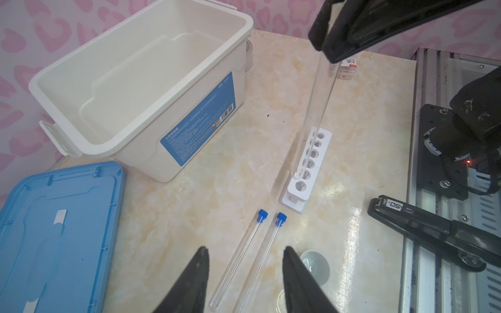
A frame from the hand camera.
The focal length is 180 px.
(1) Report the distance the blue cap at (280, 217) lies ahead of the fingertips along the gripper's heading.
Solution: Roughly 16.7 centimeters ahead of the tips.
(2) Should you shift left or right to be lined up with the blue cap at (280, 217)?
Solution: From what I can see, right.
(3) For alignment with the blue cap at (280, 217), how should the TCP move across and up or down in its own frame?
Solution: The gripper should go 6.8 centimeters to the right and 14.1 centimeters down.
